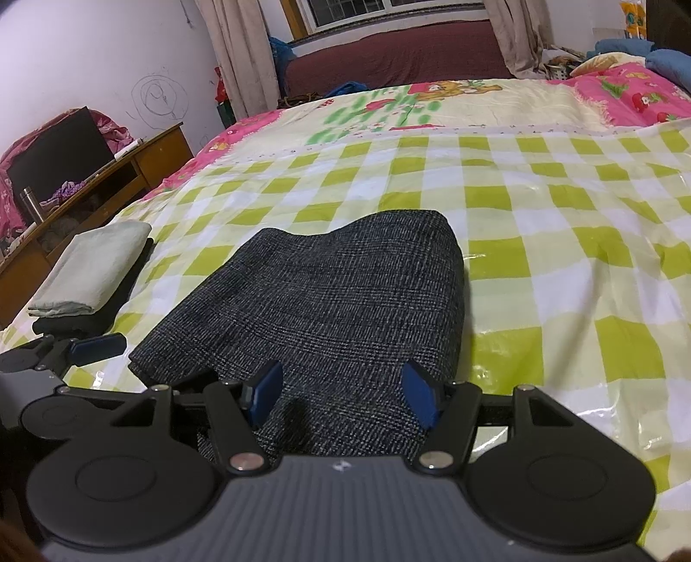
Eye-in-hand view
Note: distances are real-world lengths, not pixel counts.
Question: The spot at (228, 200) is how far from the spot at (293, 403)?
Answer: 44.1 cm

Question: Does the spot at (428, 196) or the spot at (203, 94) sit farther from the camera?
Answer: the spot at (203, 94)

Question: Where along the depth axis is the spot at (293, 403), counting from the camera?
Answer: 16.1 cm

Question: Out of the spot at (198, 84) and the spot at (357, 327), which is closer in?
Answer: the spot at (357, 327)

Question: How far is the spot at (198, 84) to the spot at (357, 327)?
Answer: 259.2 cm

